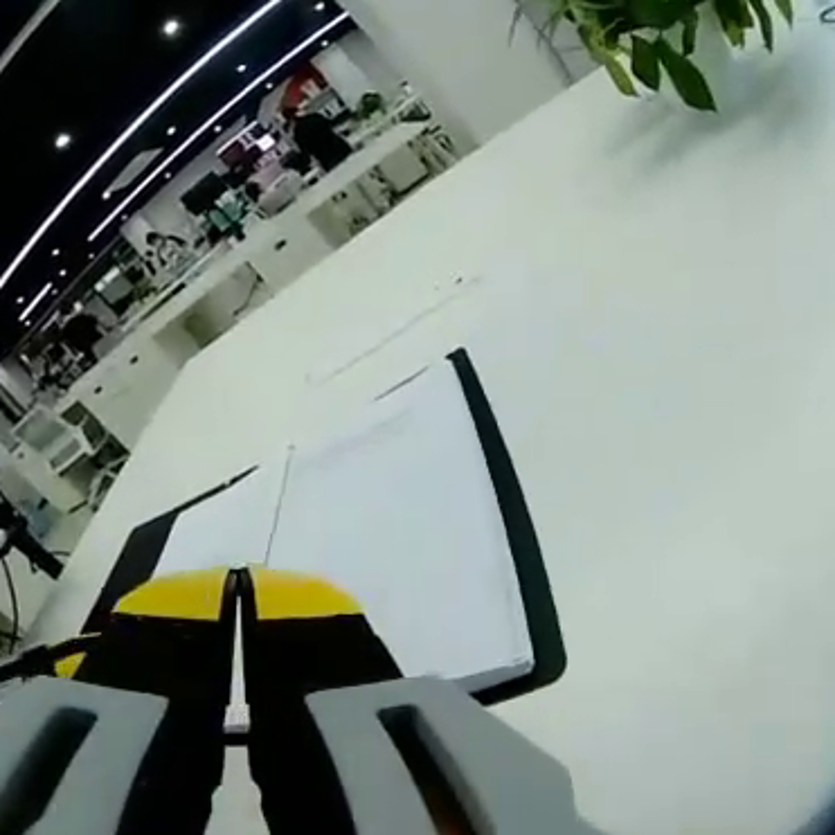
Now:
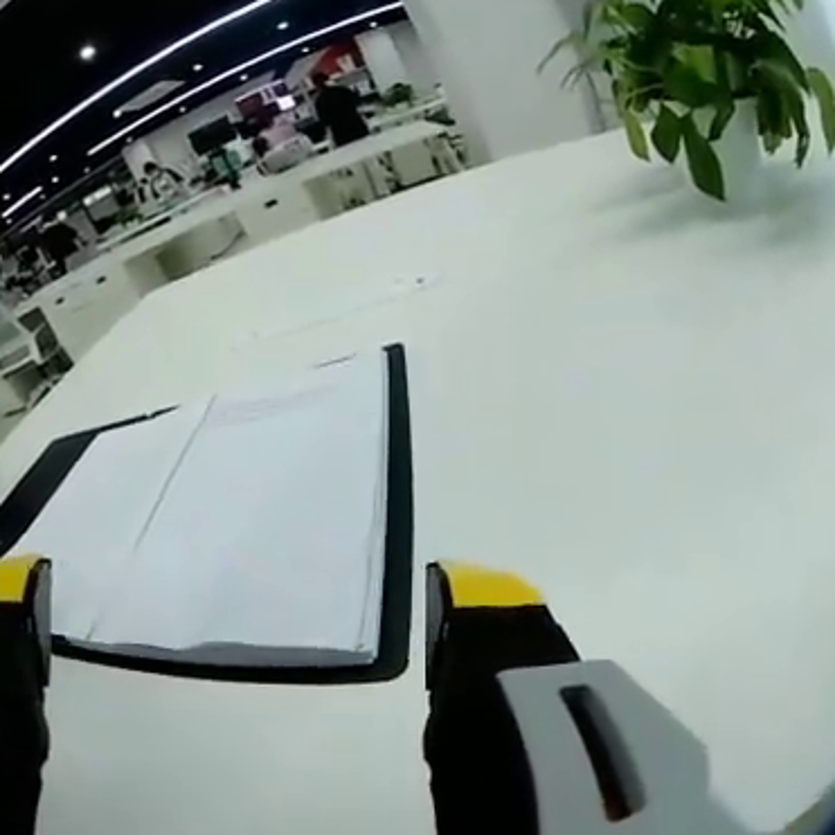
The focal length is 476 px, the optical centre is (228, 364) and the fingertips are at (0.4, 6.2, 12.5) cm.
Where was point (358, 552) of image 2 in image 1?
[490, 565]
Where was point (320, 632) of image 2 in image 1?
[474, 656]
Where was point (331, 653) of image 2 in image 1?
[495, 672]
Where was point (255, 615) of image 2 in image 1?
[414, 651]
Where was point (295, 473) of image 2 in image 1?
[400, 505]
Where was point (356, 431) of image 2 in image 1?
[447, 445]
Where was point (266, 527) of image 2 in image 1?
[388, 566]
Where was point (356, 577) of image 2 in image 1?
[495, 591]
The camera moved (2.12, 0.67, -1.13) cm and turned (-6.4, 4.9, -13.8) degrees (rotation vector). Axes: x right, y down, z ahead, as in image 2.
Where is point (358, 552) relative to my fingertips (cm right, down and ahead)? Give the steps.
In image 1: (490, 565)
Lens distortion: too large to triangulate
Depth by eye ≈ 24.0 cm
Right of the camera ≈ 7.1 cm
Down from the camera ≈ 10.3 cm
From the fingertips = (right, down, depth) − fingertips = (7.1, 10.3, 24.0) − (0.4, 6.2, 12.5) = (6.7, 4.1, 11.5) cm
Would the fingertips close on that exact spot? no
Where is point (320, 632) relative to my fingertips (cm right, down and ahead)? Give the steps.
In image 1: (474, 656)
Lens distortion: too large to triangulate
Depth by eye ≈ 20.4 cm
Right of the camera ≈ 4.5 cm
Down from the camera ≈ 13.1 cm
From the fingertips = (right, down, depth) − fingertips = (4.5, 13.1, 20.4) − (0.4, 6.2, 12.5) = (4.1, 6.9, 7.9) cm
Would the fingertips close on that exact spot? no
